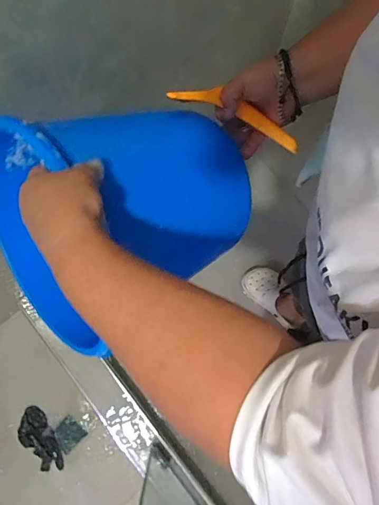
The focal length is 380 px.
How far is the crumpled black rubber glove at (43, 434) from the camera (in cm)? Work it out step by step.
Opposite edges: (28, 406), (60, 470)
True size ≈ 19.3 cm
Apparent size = √((60 - 28)² + (470 - 406)²) = 72 px
Depth = focal length · true size / apparent size = 380 · 19.3 / 72 = 101.9 cm
